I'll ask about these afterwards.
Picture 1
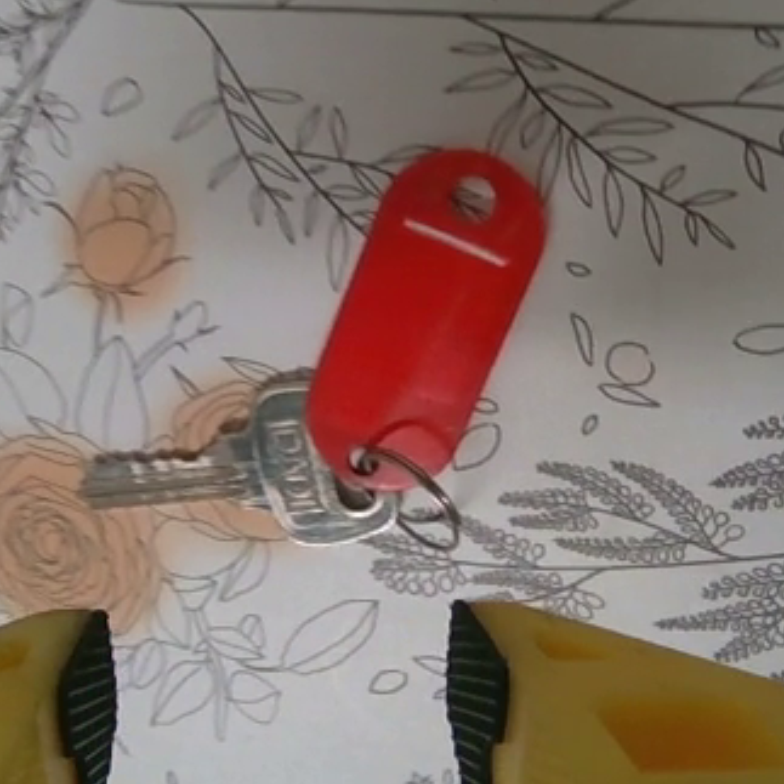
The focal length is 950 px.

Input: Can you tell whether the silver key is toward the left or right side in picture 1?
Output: Left
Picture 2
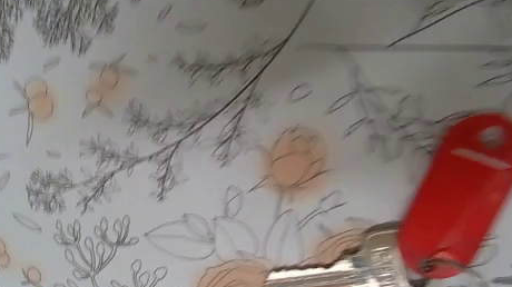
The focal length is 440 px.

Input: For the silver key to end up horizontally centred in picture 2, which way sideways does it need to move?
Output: Left
